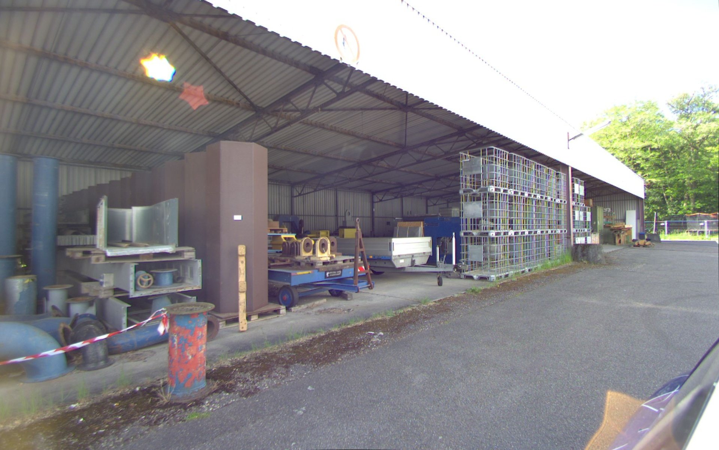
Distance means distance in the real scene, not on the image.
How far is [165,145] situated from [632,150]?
5025cm

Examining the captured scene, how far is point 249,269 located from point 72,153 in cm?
1298

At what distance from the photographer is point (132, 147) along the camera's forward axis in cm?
1385

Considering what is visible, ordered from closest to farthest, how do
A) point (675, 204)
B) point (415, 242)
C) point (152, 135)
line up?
1. point (415, 242)
2. point (152, 135)
3. point (675, 204)

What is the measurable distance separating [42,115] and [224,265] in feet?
31.2

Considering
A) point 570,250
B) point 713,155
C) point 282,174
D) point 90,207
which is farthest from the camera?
point 713,155

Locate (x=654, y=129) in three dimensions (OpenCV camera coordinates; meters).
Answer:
(34.92, -10.24, 43.25)

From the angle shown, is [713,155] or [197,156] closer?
[197,156]

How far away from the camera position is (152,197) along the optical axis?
309 inches

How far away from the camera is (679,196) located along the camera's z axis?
51.5 metres

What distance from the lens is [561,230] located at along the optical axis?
15.0 meters

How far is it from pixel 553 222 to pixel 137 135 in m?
15.5

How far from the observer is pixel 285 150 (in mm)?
16195

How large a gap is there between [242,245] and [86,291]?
7.74 ft

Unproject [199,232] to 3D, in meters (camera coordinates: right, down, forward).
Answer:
(-2.65, 0.19, 6.36)

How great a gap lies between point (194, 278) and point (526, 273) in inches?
367

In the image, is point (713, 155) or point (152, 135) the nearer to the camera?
point (152, 135)

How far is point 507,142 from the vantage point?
1741 centimetres

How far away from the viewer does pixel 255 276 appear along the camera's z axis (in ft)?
18.8

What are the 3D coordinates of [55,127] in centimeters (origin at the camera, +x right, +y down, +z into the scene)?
(-943, -281, 1171)

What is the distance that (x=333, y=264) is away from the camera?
688cm

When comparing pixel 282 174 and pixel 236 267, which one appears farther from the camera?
pixel 282 174

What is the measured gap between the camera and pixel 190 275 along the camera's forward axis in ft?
20.8
